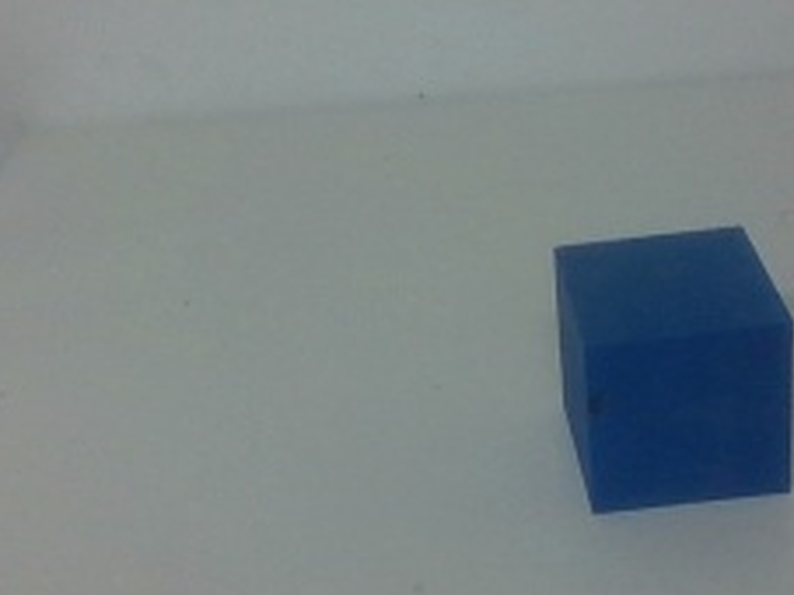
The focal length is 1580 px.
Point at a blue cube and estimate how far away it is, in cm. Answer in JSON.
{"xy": [673, 306], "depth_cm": 38.2}
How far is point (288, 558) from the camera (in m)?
0.400
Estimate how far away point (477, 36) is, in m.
0.633
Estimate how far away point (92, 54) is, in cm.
64.7
